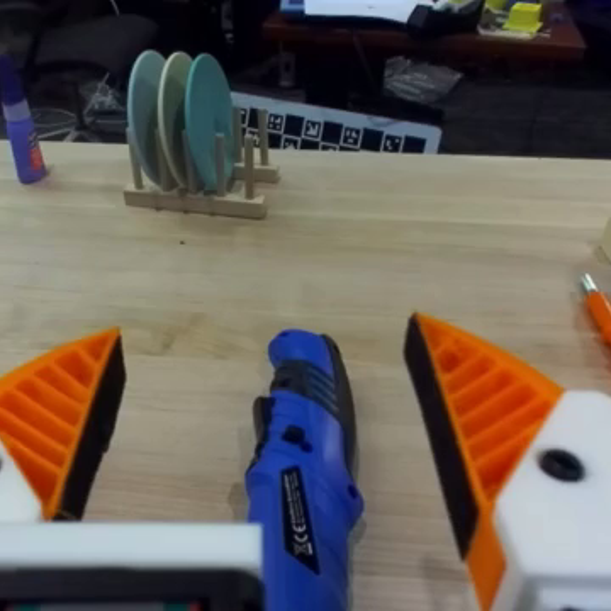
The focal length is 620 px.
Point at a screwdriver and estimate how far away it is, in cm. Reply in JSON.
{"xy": [299, 459], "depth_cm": 29.6}
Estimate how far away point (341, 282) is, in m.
0.475
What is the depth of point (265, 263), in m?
0.493
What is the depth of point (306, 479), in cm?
28.6
